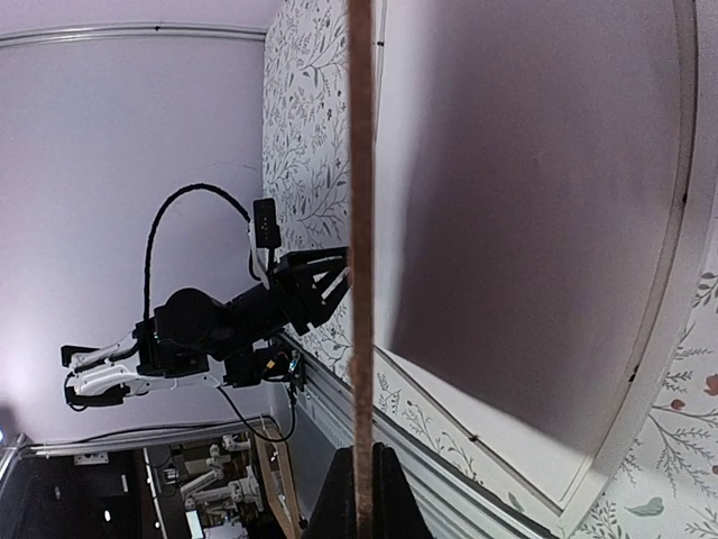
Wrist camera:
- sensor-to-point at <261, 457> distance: 1.200 m
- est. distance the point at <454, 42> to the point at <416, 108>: 0.075 m
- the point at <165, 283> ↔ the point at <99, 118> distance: 0.434 m
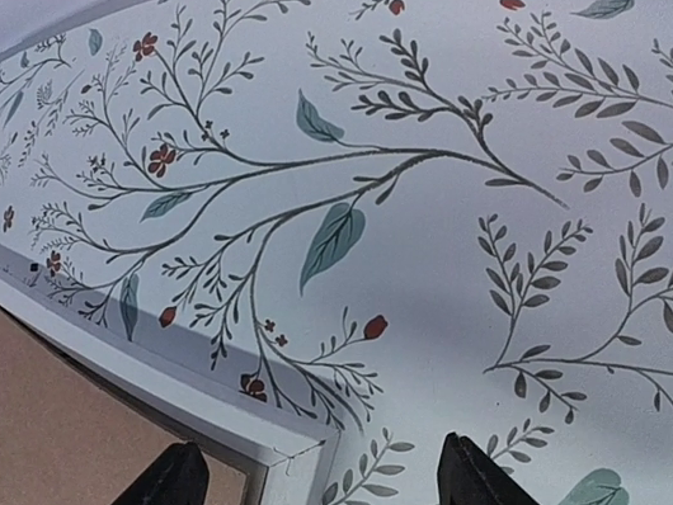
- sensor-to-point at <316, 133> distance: 0.150 m
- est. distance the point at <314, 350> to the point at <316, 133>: 0.075 m
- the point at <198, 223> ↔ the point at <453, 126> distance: 0.101 m
